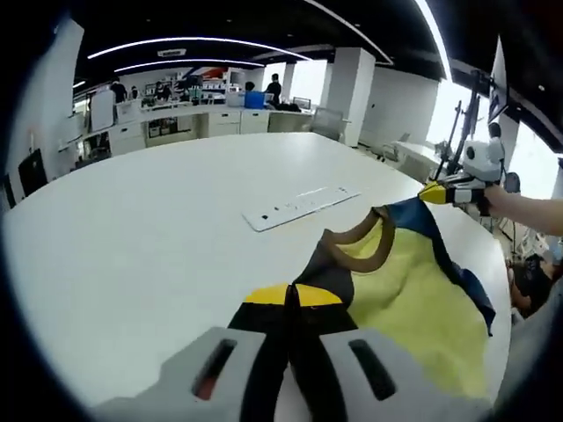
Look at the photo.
The z-distance from the camera to the garment at column 413, row 307 is 178 mm.
The z-distance from the camera to pixel column 307, row 184 is 451 mm.
The z-distance from the camera to the white power strip at column 301, row 207 is 360 mm.
The z-distance from the camera to pixel column 409, row 99 is 3441 mm.
The z-distance from the camera to pixel column 272, row 284 is 208 mm.
The z-distance from the camera to pixel column 187, row 129 is 3724 mm.
